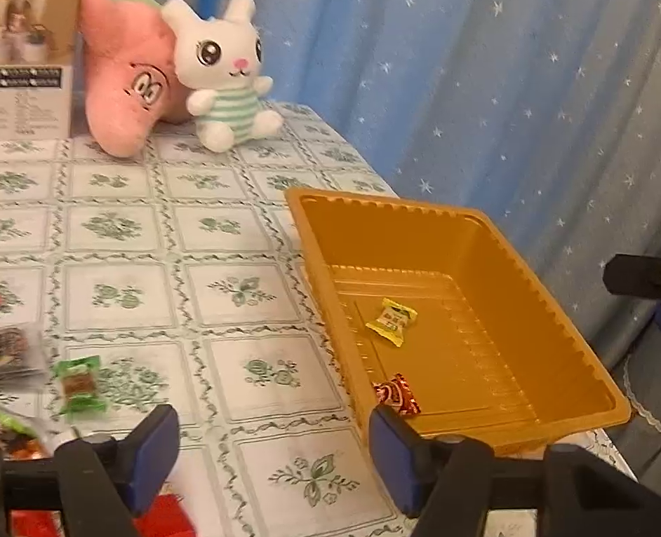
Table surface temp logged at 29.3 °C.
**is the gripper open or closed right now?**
open

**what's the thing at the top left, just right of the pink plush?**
It's a white plush toy with long ears and a green striped body.

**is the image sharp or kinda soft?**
It's a bit soft and grainy, but the main objects are still easy to make out.

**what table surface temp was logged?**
29.3 °C

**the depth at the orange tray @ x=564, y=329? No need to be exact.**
39 cm

